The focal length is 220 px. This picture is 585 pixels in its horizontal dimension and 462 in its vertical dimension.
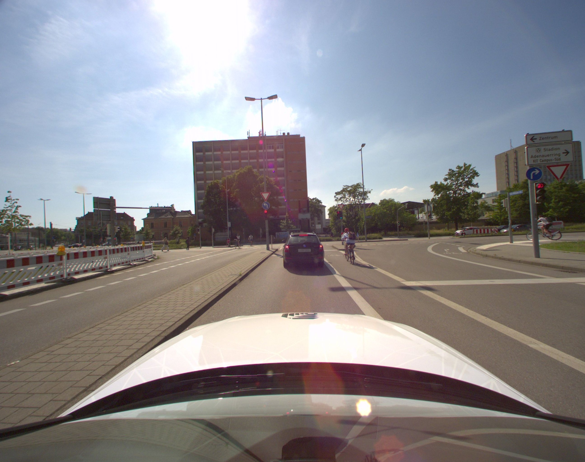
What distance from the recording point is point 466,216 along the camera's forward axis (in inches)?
1566

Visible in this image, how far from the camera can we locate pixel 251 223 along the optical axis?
5460cm

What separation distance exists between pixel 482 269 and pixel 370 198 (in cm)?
7220

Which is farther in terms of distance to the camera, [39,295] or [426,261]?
[426,261]

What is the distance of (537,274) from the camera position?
680 centimetres

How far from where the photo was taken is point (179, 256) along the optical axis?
18.5 metres

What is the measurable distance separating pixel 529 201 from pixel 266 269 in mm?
66250

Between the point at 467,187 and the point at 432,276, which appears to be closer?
the point at 432,276

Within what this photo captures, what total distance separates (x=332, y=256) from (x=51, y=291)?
11575 millimetres

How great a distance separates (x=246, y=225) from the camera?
180ft

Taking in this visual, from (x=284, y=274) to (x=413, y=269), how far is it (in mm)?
4851

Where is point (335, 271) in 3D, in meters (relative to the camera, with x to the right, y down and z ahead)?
(1.42, 1.53, 8.03)

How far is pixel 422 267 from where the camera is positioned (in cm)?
865

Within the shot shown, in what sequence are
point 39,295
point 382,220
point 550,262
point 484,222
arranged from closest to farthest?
point 39,295, point 550,262, point 382,220, point 484,222

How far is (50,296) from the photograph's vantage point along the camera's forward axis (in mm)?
6205

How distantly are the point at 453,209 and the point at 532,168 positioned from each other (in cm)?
4231

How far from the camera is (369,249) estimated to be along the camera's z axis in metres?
16.7

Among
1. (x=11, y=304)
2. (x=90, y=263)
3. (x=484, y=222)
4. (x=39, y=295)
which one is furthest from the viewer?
(x=484, y=222)

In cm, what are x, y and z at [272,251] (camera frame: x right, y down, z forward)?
(-176, 157, 1613)

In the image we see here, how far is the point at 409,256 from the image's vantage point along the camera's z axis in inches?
477

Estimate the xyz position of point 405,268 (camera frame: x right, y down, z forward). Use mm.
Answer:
(4241, 1487, 8557)

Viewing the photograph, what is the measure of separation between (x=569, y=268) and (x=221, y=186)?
185 feet

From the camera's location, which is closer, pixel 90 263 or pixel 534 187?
pixel 90 263
